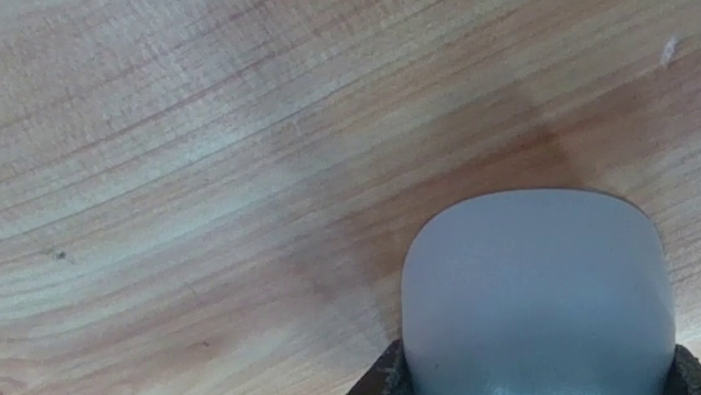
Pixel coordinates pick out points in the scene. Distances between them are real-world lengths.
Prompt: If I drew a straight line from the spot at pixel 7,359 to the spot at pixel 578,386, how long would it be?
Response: about 3.9 inches

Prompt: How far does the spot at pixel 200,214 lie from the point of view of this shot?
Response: about 5.3 inches

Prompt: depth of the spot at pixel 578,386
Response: about 4.7 inches

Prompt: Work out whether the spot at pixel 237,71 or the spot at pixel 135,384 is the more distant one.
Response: the spot at pixel 135,384

